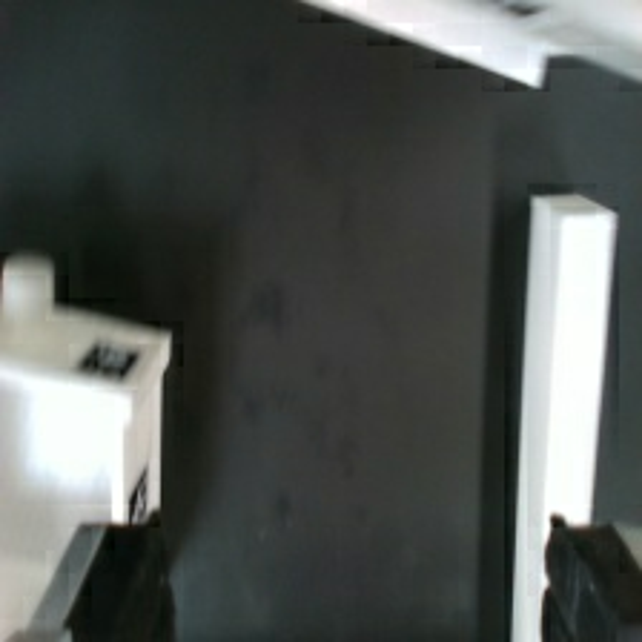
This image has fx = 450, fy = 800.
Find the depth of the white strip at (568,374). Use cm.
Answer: about 19 centimeters
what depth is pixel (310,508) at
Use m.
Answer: about 0.24 meters
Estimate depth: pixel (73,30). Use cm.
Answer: about 21 centimeters
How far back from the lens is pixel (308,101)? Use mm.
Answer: about 207 millimeters
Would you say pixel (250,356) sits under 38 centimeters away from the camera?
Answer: yes
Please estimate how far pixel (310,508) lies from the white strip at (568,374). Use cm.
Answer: about 13 centimeters
